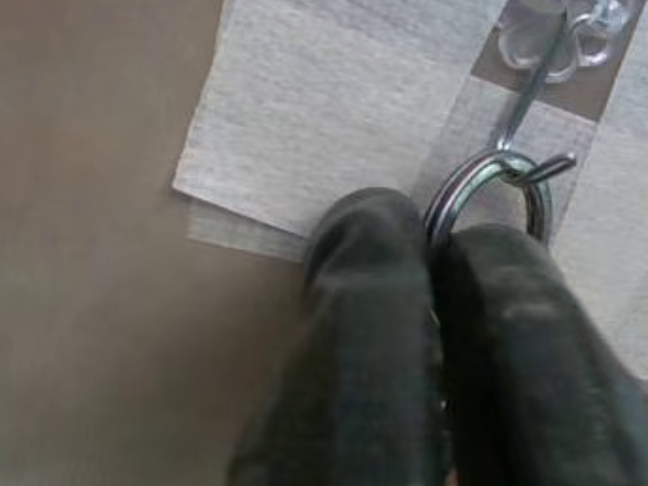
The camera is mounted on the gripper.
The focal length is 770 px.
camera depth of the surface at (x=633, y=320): 5 in
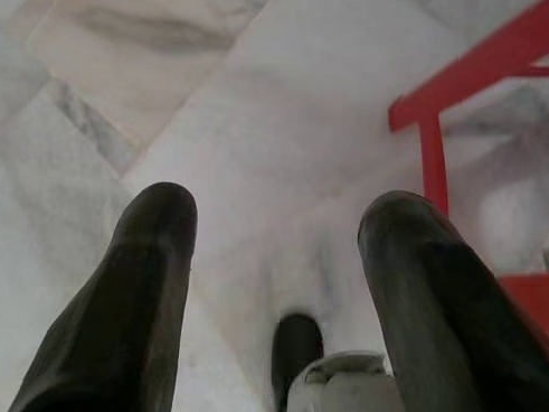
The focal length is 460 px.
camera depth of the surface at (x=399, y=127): 26 in
